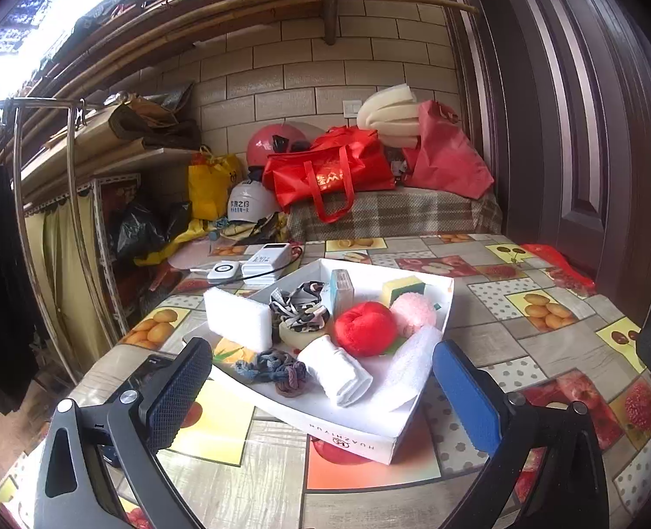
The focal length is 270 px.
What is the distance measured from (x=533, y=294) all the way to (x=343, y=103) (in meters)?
1.042

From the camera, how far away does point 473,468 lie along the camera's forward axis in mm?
139

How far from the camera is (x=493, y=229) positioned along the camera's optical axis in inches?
30.97

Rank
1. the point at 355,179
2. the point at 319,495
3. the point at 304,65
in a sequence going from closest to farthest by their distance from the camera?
1. the point at 319,495
2. the point at 355,179
3. the point at 304,65

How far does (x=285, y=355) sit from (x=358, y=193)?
0.660 meters

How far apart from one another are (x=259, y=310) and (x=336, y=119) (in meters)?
1.047

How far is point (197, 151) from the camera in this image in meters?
0.937

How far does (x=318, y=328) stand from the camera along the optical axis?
300 mm

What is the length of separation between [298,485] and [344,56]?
136.8 cm

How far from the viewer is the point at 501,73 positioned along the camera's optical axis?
60.3cm

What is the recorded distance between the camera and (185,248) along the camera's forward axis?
36.89 inches

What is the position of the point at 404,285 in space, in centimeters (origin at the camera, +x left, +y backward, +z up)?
(-11.3, -36.6, -2.9)

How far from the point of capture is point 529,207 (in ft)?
2.470

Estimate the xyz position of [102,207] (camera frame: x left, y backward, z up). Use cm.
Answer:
(88.8, -76.8, 23.5)

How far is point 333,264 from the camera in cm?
48.5

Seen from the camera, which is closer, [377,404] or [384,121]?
[377,404]

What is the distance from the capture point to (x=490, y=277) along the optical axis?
453mm

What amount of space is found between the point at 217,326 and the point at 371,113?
0.841m

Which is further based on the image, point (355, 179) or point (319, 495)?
point (355, 179)

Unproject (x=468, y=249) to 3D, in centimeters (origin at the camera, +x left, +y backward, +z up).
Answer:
(-36.6, -61.3, 4.1)

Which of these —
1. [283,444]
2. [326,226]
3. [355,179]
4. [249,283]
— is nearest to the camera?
[283,444]

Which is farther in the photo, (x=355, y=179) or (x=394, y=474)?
(x=355, y=179)

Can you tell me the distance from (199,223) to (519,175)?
3.968 ft
